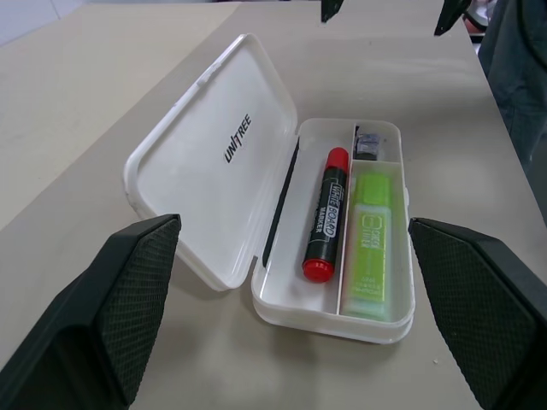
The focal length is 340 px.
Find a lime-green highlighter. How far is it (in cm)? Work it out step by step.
Location: (367, 273)
Edge pixels: (348, 245), (390, 247)
Span in pixels = √((390 - 348)² + (247 - 245)²) = 42 px
Real span ≈ 2.5 cm
Distance from the camera = focal length × real span / span in pixels = 340 × 2.5 / 42 = 20.2 cm
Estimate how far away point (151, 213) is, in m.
0.143
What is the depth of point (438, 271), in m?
0.087
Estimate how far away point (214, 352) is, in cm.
18.2
